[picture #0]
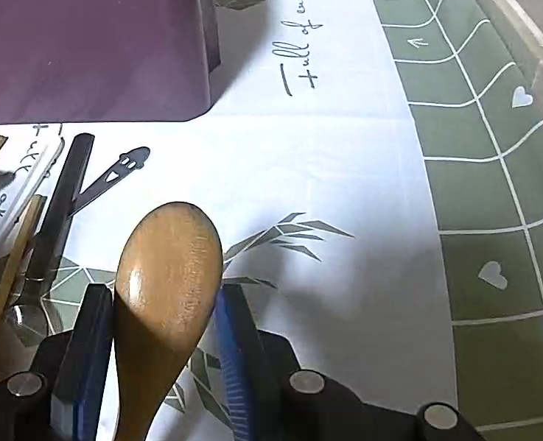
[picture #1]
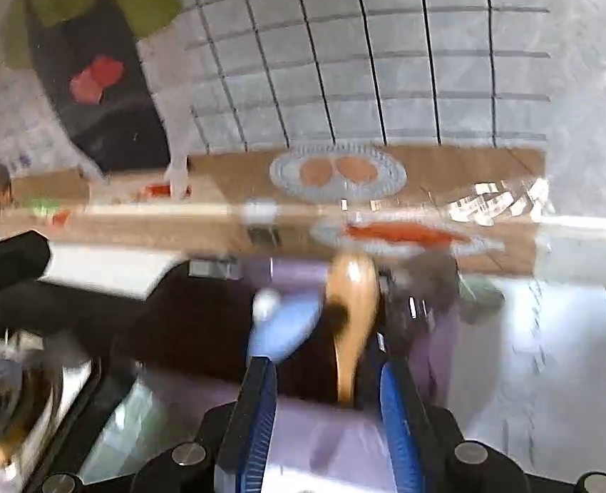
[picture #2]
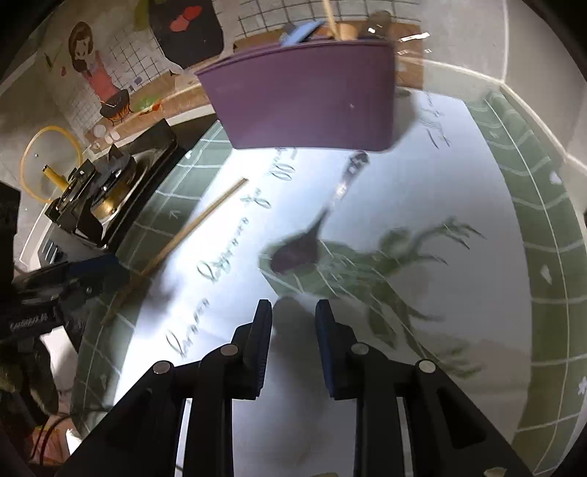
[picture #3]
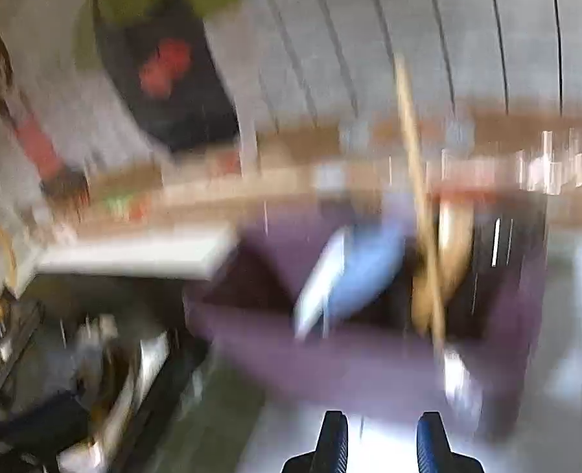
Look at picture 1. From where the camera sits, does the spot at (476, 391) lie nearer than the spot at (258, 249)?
yes
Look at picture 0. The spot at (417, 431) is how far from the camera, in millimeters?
Around 75 millimeters.
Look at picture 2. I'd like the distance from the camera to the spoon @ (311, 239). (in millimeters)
Somewhere near 158 millimeters.
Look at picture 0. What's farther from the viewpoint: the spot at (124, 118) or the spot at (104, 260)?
Farther: the spot at (124, 118)
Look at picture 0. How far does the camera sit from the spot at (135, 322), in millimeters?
113 millimeters or so.
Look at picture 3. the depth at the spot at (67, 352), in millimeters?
The depth is 398 millimeters.
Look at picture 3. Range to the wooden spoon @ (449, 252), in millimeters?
185 millimeters, roughly.
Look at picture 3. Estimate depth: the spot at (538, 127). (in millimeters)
Looks like 251 millimeters.
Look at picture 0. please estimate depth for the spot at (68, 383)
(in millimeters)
76 millimeters.
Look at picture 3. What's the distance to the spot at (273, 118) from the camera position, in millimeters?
Somewhere near 370 millimeters.
